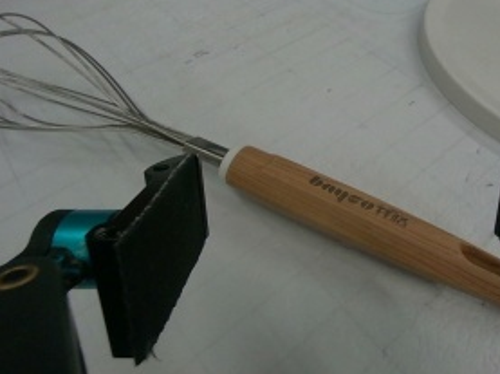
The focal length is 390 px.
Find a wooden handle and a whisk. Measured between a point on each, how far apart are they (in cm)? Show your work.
Wooden handle: at (360, 219), depth ~ 13.8 cm
Whisk: at (331, 206), depth ~ 14.1 cm
Gap in the image plane ~ 1.1 cm
Depth gap = 14.1 - 13.8 = 0.3 cm
Distance = sqrt(gap in the image plane**2 + depth gap**2) = sqrt(1.1**2 + 0.3**2) = 1.1 cm
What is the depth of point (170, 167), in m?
0.09
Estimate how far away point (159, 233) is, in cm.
7.5
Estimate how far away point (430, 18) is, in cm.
23.8
